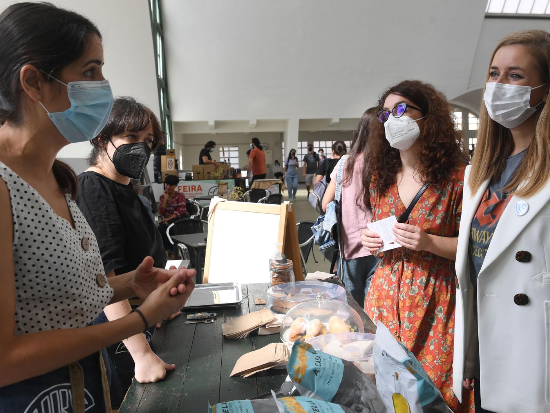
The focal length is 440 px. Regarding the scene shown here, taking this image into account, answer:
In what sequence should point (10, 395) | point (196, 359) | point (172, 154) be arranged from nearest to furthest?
point (10, 395) → point (196, 359) → point (172, 154)

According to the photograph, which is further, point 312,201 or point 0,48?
point 312,201

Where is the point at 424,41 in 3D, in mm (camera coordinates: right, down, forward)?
(4563, -5019, 13024)

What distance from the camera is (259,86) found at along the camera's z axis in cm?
1360

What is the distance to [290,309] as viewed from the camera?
1551 mm

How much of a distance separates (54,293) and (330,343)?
0.67 meters

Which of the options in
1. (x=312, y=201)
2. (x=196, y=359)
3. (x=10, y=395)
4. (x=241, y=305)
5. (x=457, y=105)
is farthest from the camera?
(x=457, y=105)

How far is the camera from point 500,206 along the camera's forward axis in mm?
1344

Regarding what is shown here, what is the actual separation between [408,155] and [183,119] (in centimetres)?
1262

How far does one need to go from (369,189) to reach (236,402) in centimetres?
151

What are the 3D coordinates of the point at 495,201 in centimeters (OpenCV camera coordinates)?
(70, -2, 136)

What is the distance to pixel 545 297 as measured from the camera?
3.92ft

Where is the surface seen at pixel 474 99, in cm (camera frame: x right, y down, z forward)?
(725, -390, 1550)

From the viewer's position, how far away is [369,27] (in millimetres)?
12489

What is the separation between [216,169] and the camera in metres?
9.27

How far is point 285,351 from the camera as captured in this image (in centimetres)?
126

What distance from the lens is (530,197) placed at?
1.21 m

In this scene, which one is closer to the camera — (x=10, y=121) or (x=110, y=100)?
(x=10, y=121)

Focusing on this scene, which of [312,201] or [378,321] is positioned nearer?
[378,321]

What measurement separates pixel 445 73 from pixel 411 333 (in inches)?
538

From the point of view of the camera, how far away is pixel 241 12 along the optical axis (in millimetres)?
12010

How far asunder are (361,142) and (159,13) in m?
11.3

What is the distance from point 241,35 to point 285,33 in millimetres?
1271
